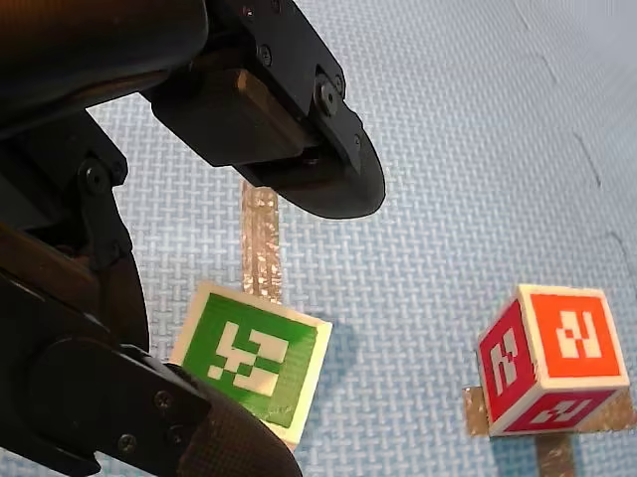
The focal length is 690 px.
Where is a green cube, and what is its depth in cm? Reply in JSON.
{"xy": [257, 350], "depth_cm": 15.4}
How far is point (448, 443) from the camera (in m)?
0.190
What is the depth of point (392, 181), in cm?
24.2
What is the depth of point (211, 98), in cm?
11.5
